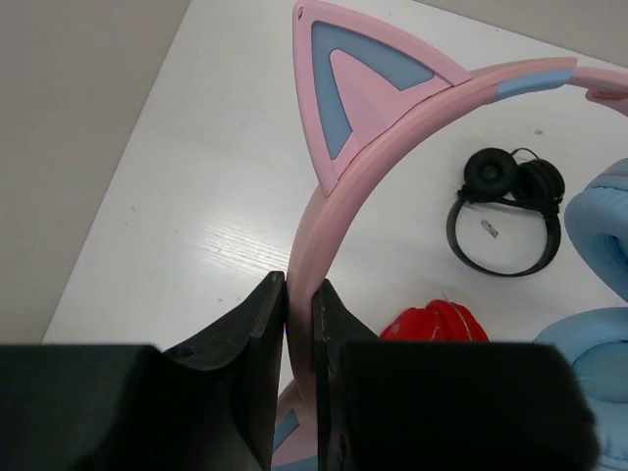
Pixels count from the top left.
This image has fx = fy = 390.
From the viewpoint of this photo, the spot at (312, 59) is 10.6 centimetres away.
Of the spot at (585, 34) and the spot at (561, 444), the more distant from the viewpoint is the spot at (585, 34).
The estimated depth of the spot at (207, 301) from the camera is 53.8 centimetres.
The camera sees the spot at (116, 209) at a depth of 55.5 centimetres.
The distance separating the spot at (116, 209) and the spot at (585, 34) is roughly 72.1 centimetres.
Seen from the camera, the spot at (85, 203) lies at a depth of 51.9 centimetres.
